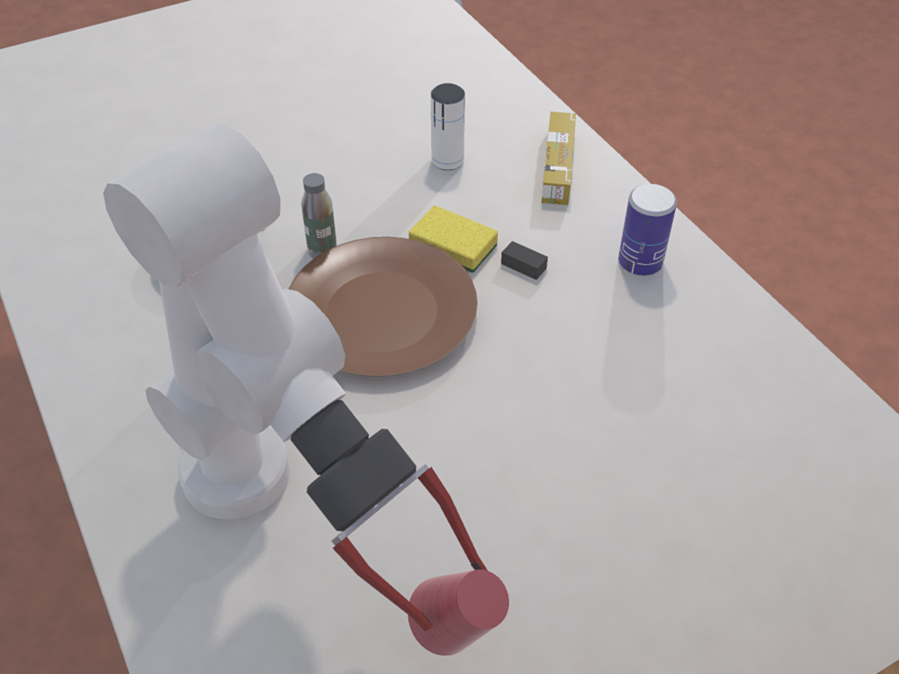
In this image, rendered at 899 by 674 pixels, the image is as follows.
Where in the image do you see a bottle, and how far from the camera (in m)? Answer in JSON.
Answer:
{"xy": [318, 215], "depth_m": 1.378}

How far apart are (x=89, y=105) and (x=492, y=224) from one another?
752mm

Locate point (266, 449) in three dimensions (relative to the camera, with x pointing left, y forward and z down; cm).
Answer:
(21.8, 117.2, 13.5)

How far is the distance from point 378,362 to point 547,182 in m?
0.416

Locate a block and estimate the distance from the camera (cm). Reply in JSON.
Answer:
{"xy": [524, 260], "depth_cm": 140.9}

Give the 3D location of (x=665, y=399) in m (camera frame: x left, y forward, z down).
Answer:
(-0.278, 1.269, 0.081)

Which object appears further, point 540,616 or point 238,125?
point 238,125

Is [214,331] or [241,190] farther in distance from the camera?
[214,331]

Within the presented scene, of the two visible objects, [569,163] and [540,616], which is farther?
[569,163]

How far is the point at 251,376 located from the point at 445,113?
2.422 ft

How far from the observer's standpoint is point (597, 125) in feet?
9.710

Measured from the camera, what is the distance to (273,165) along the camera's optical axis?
5.217 feet

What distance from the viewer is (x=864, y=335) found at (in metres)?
2.389

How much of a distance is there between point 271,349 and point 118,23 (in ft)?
4.108

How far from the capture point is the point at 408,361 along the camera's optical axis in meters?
1.292

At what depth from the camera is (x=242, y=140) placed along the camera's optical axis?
0.807m

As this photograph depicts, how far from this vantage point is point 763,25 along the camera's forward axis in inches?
131.54

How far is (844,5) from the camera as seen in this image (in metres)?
3.427

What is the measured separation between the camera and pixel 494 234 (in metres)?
1.438
